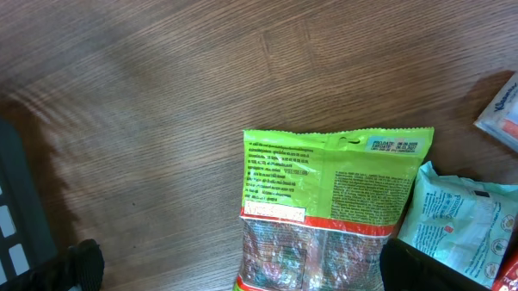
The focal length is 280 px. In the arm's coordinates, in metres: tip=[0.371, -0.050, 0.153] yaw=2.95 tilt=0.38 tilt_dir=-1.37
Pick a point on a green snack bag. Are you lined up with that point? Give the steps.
Green snack bag: pixel (329, 181)
Where the gripper would land: (268, 180)
Gap right in the image ≈ 0.049 m
Gap up in the image ≈ 0.001 m
Image right, in the arm's axes = (cos(yaw), sin(yaw)) = (cos(2.95), sin(2.95)) = (-0.982, 0.190)
Image up, in the arm's axes = (-sin(yaw), cos(yaw)) = (-0.190, -0.982)
Move = gap right × image right + gap up × image up = 0.049 × (-0.982, 0.190) + 0.001 × (-0.190, -0.982) = (-0.048, 0.008) m
Target = tip + move = (0.371, -0.050) + (-0.048, 0.008) = (0.323, -0.042) m
Length of the move = √((-0.048)² + 0.008²) = 0.049 m
Lined up (within 0.02 m)? 0.049 ≥ 0.02, so no
